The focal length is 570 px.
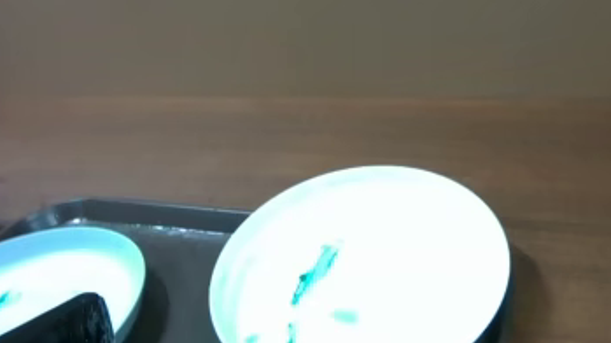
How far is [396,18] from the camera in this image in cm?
59.1

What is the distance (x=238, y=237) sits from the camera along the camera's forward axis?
1.304 ft

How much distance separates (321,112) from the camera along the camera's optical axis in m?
0.640

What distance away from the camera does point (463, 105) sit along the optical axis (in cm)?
59.2

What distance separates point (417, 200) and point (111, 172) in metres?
0.337

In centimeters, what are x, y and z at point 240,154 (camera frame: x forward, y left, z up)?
(58.4, 6.2, 1.8)

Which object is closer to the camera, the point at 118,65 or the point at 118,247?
the point at 118,247

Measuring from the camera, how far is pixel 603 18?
1.678 ft

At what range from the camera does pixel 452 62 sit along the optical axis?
59.3 centimetres

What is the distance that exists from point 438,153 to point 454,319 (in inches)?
8.83

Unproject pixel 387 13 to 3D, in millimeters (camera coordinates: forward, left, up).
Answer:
(591, -88, 170)

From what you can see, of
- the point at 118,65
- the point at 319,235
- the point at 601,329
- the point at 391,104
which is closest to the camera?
the point at 601,329

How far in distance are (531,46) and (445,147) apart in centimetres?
14.9

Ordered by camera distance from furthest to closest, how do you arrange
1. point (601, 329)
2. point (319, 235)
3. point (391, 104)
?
point (391, 104) → point (319, 235) → point (601, 329)

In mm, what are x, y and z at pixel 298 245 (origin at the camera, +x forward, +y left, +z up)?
(402, 3, -50)

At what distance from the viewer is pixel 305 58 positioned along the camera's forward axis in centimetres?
65.9

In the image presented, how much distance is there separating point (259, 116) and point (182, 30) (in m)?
0.151

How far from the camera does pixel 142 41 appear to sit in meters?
0.732

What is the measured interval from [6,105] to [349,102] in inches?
19.45

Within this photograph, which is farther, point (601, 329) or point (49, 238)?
point (49, 238)

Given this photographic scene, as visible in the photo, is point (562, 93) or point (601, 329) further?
point (562, 93)

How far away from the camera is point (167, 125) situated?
0.684 meters
